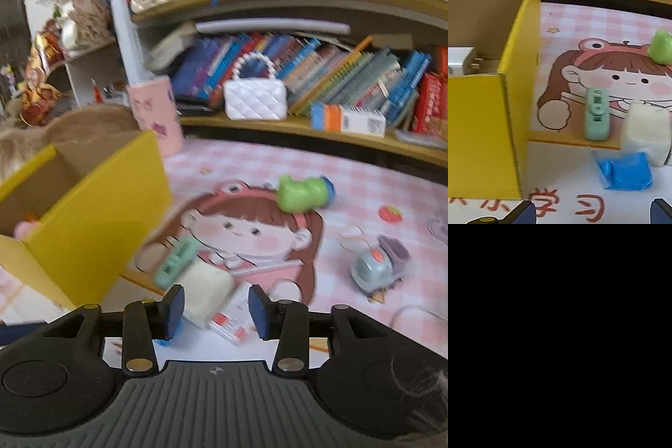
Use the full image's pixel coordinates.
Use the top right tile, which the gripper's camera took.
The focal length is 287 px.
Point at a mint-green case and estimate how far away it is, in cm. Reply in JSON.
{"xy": [597, 114], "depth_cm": 27.4}
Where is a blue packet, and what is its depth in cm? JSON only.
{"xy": [625, 171], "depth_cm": 22.4}
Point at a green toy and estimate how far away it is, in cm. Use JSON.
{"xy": [669, 47], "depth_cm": 36.0}
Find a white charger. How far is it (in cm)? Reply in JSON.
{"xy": [450, 61], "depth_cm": 30.0}
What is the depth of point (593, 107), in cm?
27.8
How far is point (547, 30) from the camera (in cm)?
43.1
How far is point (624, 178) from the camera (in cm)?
22.3
